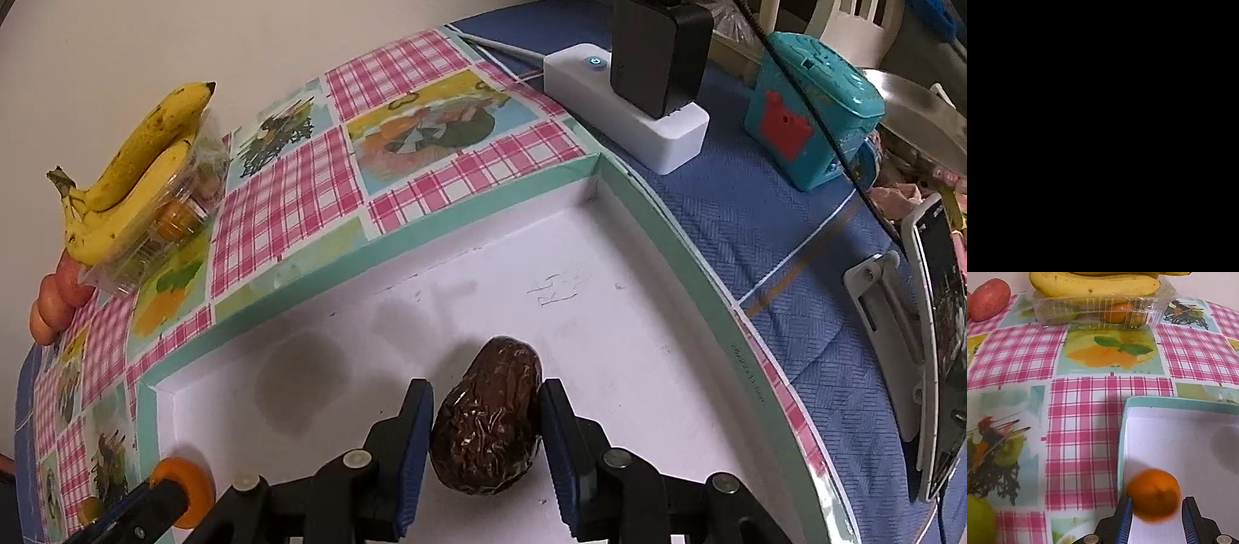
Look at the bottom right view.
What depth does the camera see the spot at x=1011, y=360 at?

Approximately 22.3 centimeters.

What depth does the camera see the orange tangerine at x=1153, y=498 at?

Approximately 11.3 centimeters.

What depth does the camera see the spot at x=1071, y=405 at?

Approximately 19.0 centimeters.

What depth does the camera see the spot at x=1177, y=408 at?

Approximately 16.5 centimeters.

